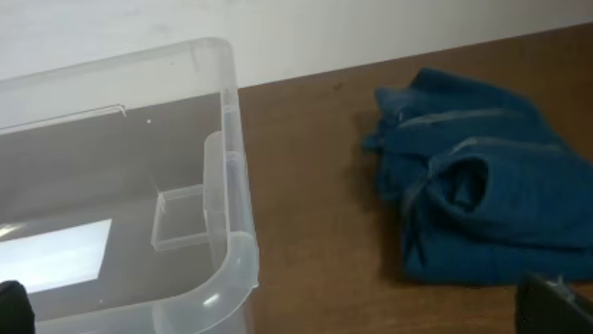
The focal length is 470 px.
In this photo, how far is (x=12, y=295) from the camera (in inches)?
3.33

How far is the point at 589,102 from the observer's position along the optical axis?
18.83 inches

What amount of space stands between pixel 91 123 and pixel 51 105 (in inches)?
1.40

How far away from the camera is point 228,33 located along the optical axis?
1.931 ft

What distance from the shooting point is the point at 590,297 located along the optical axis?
295mm

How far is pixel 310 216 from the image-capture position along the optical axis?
0.386 m

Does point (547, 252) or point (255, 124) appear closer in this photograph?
point (547, 252)

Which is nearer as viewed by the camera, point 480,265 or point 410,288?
point 480,265

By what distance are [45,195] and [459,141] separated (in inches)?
13.99

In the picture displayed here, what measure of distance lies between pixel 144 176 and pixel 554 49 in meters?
0.510

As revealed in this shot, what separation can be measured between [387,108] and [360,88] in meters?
0.160

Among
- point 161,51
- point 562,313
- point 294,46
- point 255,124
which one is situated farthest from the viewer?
point 294,46

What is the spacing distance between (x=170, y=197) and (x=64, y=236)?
0.319 ft

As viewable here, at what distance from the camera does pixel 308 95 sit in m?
0.574

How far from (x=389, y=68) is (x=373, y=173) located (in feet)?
0.769

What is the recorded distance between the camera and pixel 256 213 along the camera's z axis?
0.394m

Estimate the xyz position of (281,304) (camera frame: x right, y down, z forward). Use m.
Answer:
(-0.011, 0.090, 0.315)

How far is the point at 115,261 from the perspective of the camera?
0.363 meters

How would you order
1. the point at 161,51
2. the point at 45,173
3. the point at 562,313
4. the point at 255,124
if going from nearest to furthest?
1. the point at 562,313
2. the point at 161,51
3. the point at 45,173
4. the point at 255,124

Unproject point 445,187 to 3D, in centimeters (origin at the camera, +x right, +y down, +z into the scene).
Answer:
(9.3, 1.3, 30.5)

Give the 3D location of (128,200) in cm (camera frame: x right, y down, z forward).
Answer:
(-15.7, 3.2, 42.7)

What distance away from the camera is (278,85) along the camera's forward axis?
0.611m
